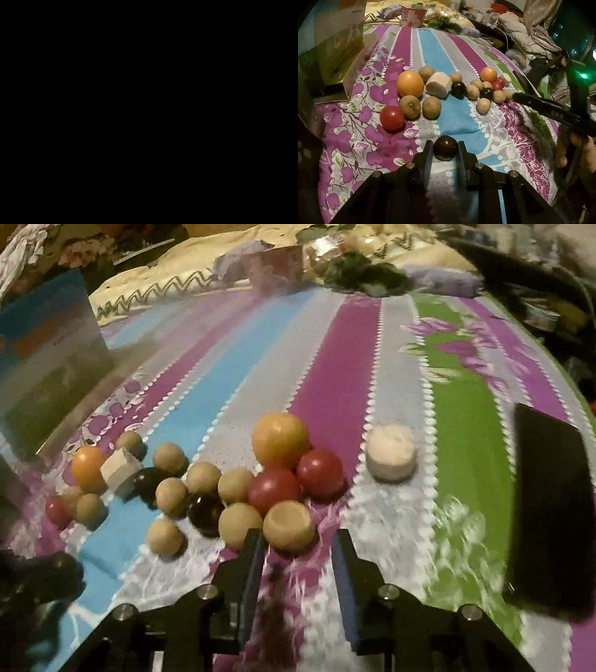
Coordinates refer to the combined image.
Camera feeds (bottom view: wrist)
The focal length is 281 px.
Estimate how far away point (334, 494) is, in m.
0.167
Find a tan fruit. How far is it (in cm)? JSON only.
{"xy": [289, 532], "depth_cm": 13.4}
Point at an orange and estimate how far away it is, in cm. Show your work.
Position in the image: (281, 439)
Edge pixels: (251, 441), (309, 441)
Apparent size = 309 - 251 = 58 px
Actual size ≈ 3.6 cm
Depth = focal length × actual size / apparent size = 281 × 3.6 / 58 = 17.4 cm
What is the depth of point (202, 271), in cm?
56.2
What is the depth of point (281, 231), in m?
0.837
